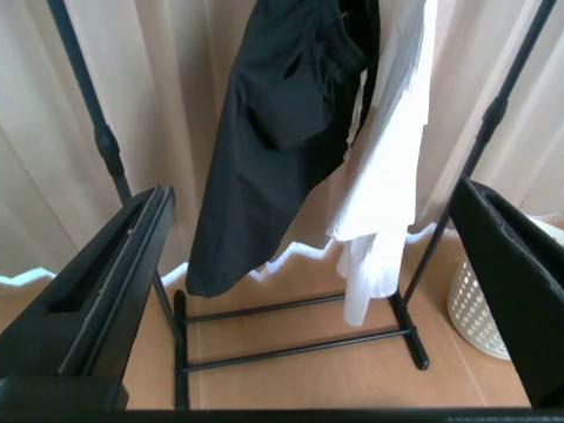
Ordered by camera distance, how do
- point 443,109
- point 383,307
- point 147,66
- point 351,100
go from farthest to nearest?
point 383,307
point 443,109
point 147,66
point 351,100

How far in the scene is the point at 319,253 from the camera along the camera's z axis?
1.489 meters

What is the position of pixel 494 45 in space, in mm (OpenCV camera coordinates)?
(493, -386, 878)

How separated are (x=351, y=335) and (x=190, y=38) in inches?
39.03

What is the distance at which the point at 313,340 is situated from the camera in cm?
124.5

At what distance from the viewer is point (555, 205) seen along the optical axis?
4.656ft

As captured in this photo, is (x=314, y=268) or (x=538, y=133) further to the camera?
(x=314, y=268)

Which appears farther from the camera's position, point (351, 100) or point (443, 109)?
point (443, 109)

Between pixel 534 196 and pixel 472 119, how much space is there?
0.535 metres

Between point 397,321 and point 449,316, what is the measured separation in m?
0.182

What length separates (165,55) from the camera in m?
0.777

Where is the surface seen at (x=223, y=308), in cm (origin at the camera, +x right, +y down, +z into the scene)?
(-19.8, 33.3, 131.8)

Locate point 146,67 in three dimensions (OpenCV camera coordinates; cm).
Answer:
(-27.9, -29.7, 78.8)

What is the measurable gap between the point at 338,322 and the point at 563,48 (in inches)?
38.75

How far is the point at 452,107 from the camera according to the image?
1010 mm

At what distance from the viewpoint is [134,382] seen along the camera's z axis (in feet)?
3.799

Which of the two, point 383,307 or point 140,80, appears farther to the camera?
point 383,307

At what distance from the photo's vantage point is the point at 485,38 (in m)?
0.867

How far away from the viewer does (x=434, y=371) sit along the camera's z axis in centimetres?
117.8

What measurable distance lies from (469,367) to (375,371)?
297 mm

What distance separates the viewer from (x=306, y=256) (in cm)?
147.6

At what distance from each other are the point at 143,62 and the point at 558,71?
1008 millimetres

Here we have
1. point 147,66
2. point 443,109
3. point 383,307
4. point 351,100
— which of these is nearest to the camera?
point 351,100
